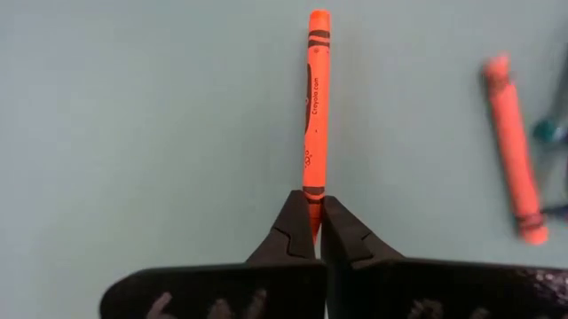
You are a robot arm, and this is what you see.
Query: Measure longest side of the orange crayon seen at (508, 119). Give it in mm. Leave out the unit.
Result: 82
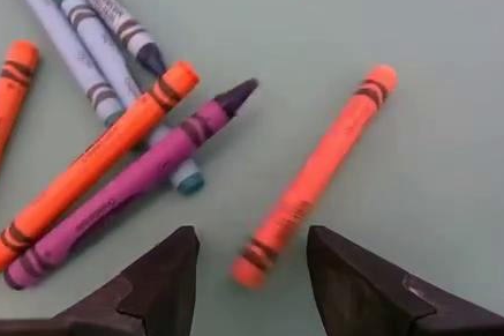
Query: Measure longest side of the purple crayon seen at (177, 147). Give it in mm. Leave out the unit.
Result: 94
